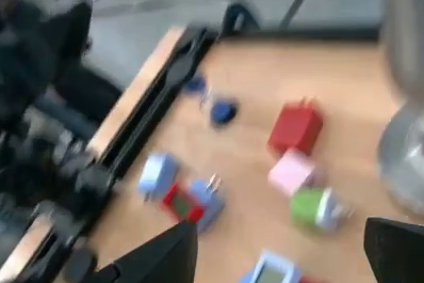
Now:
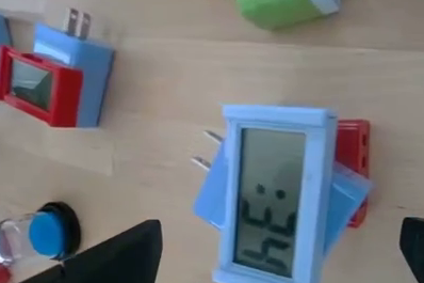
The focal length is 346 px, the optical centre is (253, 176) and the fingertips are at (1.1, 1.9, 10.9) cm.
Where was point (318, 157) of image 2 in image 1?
out of view
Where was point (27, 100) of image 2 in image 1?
[172, 209]
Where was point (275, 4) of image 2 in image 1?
[304, 217]
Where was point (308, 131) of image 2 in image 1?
[287, 271]
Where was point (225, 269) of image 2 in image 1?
out of view
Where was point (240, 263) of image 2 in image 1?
out of view
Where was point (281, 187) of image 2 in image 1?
out of view
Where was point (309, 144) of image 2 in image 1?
[286, 276]
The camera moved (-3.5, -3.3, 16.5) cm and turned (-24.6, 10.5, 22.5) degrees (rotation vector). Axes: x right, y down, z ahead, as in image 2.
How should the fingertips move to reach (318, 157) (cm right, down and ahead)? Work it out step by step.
In image 1: out of view, so can't triangulate
Estimated depth ≈ 10.4 cm
Right of the camera = (x - centre x) · depth / focal length = (318 - 253) · 10.4 / 346 = 2.0 cm
Down from the camera = (y - centre y) · depth / focal length = (157 - 176) · 10.4 / 346 = -0.6 cm
Offset = (right, down, depth) - fingertips = (2.0, -0.6, 10.4) - (1.1, 1.9, 10.9) = (0.9, -2.5, -0.5) cm
Is that point where the fingertips would close? no
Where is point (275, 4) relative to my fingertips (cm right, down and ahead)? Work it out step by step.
In image 1: (304, 217)
Lens distortion: small
Without the rotation = (304, 217) rotated by (24.6, -10.5, -22.5) degrees = (224, 57)
Parallax in y = 57 - 4 = 53 px
Pixels from centre = 57 - 176 = -119 px
Depth = (focal length · move down - pixels from centre · move ahead) / parallax = (346 · (-3.3) - (-119) · 16.5) / 53 = (-1141.8 - (-1963.5)) / 53 = 821.7 / 53 = 15.5 cm
Right of the camera = (x - centre x) · depth / focal length = (275 - 253) · 15.5 / 346 = 1.0 cm
Down from the camera = (y - centre y) · depth / focal length = (4 - 176) · 15.5 / 346 = -7.7 cm
Offset = (right, down, depth) - fingertips = (1.0, -7.7, 15.5) - (1.1, 1.9, 10.9) = (-0.1, -9.6, 4.6) cm
Is that point where the fingertips would close? no
